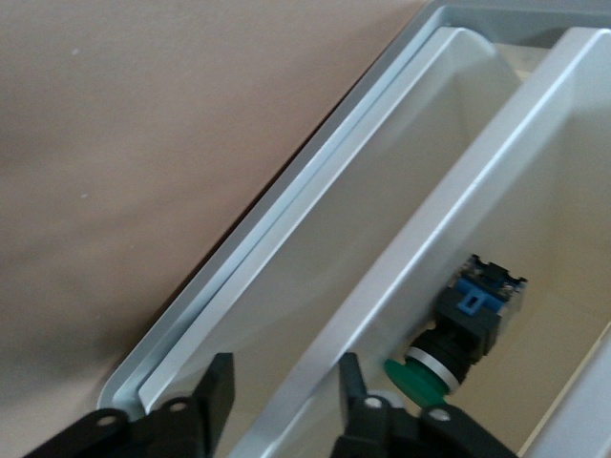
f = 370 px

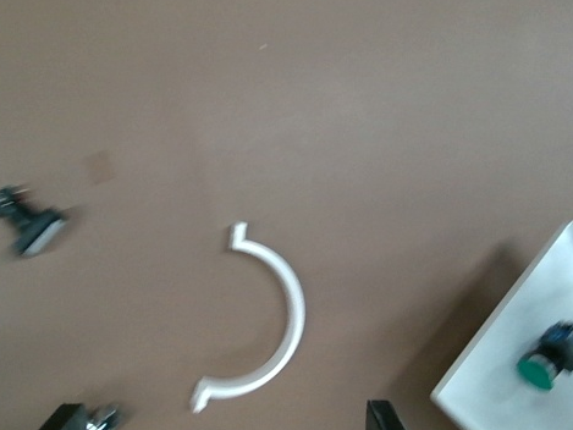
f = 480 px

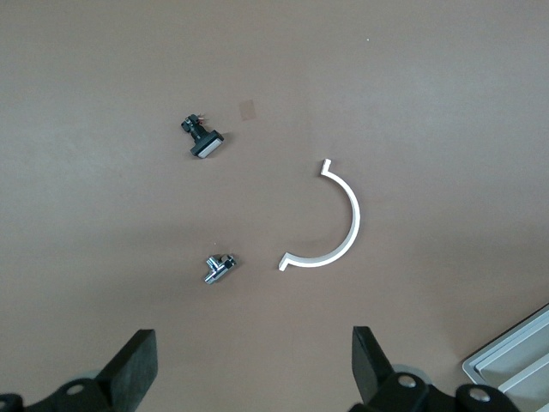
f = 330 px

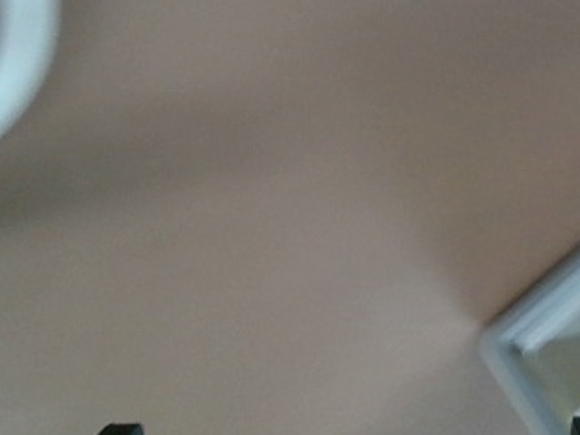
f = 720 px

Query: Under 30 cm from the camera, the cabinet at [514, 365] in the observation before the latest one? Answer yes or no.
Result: no
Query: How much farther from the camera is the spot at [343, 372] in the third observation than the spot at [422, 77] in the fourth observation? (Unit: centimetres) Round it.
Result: 26 cm
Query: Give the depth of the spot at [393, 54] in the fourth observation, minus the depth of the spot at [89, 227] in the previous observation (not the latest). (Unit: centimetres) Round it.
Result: -24 cm
